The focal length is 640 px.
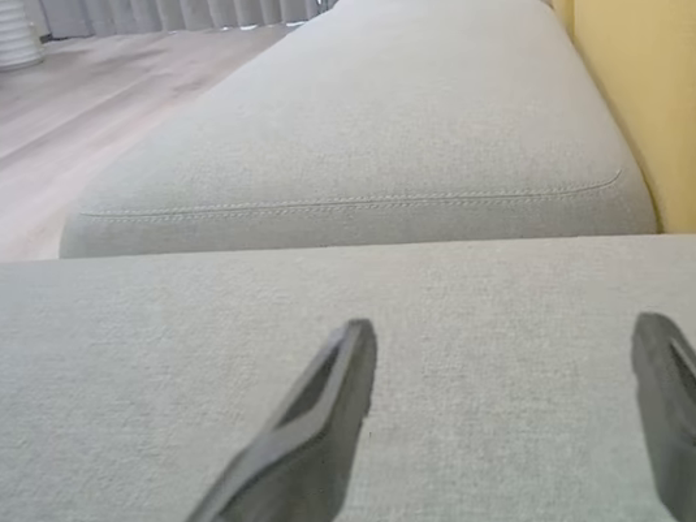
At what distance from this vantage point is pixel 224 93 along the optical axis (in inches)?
33.98

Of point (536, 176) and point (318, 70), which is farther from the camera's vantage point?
point (318, 70)

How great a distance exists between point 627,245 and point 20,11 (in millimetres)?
3579

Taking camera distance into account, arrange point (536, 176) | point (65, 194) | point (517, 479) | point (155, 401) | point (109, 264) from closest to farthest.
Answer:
point (517, 479), point (155, 401), point (109, 264), point (536, 176), point (65, 194)

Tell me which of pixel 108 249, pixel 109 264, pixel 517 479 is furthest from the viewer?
pixel 108 249

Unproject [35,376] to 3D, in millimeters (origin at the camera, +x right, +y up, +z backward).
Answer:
(-135, -52, -316)

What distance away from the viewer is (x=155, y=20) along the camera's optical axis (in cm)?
391.6

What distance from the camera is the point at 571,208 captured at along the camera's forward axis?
53.0cm

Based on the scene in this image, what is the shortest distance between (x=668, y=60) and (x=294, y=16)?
344.2cm

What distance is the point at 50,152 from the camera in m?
2.045

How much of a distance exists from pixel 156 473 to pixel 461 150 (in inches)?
16.60

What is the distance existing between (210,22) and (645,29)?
3575 mm

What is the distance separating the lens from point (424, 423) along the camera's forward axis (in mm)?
236

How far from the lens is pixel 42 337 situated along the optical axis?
1.156 ft

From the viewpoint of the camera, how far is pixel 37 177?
1862 millimetres

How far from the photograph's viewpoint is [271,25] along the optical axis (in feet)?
12.345

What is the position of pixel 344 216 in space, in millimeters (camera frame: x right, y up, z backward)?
(-2, 38, -570)

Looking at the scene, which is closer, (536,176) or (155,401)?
(155,401)

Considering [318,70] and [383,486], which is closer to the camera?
[383,486]

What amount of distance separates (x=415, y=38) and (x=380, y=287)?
0.725m

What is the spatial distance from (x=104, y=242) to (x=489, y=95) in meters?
0.404

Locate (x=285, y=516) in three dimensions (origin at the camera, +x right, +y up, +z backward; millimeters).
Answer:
(-7, -29, -76)

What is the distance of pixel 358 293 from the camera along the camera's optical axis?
0.339 meters
